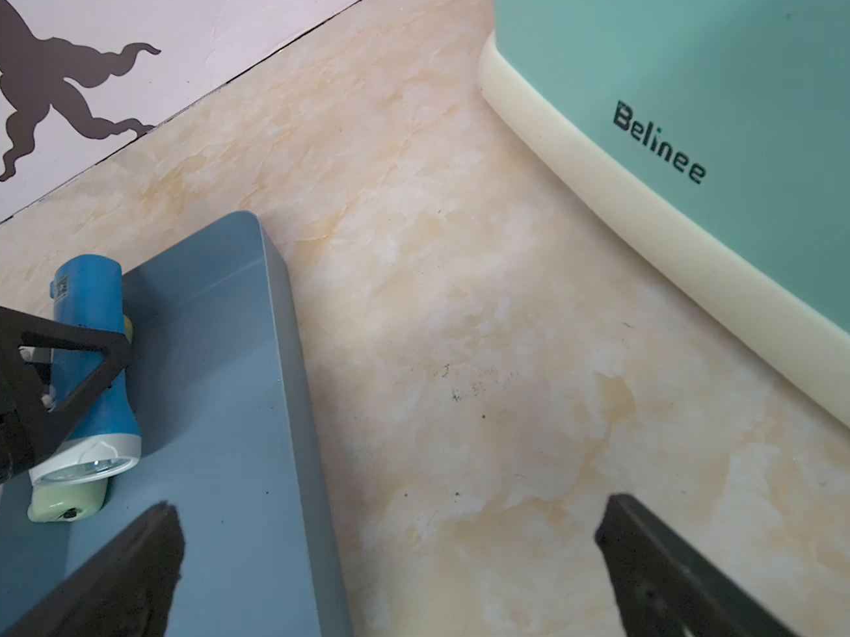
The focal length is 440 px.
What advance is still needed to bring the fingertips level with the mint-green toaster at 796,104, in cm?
6.5 cm

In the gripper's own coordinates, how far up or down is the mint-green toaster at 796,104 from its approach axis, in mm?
Up: 75 mm

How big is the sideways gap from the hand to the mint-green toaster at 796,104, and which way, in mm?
Right: 110 mm

